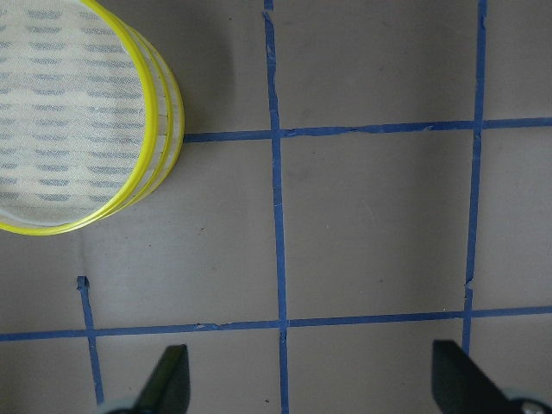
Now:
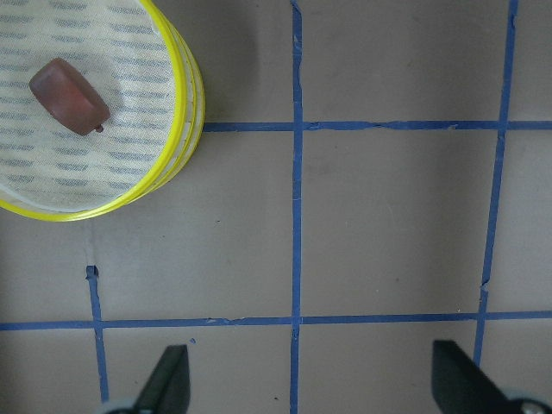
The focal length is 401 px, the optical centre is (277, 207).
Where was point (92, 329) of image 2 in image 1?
[86, 338]
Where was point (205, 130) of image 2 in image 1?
[186, 141]
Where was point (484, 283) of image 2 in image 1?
[468, 281]
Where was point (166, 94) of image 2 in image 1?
[140, 109]
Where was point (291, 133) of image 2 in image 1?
[269, 140]
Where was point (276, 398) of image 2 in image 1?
[267, 401]
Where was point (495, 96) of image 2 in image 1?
[469, 96]
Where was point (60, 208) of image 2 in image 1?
[44, 222]
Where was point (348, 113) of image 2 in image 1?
[323, 119]
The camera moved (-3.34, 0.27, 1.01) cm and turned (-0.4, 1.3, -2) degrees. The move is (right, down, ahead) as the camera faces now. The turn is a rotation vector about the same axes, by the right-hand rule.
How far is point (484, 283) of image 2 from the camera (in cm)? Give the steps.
In image 1: (468, 281)
Lens distortion: small
Corrected for the turn = (468, 281) rotated by (0.4, -1.3, 2) degrees = (454, 284)
Parallax in x = 454 - 484 = -30 px
Pixels from centre = 454 - 277 = 177 px
Depth = (focal length * move right - pixels from centre * move ahead) / parallax = (401 * (-3.34) - 177 * 1.01) / (-30) = (-1339.34 - 178.77) / (-30) = -1518.11 / (-30) = 50.6 cm
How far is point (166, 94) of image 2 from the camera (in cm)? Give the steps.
In image 1: (140, 109)
Lens distortion: small
Corrected for the turn = (140, 109) rotated by (0.4, -1.3, 2) degrees = (133, 100)
Parallax in x = 133 - 166 = -33 px
Pixels from centre = 133 - 277 = -144 px
Depth = (focal length * move right - pixels from centre * move ahead) / parallax = (401 * (-3.34) - (-144) * 1.01) / (-33) = (-1339.34 - (-145.44)) / (-33) = -1193.9 / (-33) = 36.2 cm
